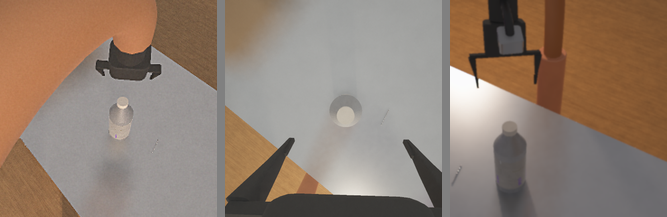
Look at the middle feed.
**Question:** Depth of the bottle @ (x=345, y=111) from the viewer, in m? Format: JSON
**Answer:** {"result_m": 0.218}

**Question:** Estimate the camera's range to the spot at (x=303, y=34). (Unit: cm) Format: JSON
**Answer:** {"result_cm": 38.5}

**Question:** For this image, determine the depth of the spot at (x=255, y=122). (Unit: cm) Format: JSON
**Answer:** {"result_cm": 43.2}

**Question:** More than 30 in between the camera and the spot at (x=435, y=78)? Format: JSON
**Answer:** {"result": false}

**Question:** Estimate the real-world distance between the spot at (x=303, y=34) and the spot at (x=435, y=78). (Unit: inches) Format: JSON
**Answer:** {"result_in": 16.0}

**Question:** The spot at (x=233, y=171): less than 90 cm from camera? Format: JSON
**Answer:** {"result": false}

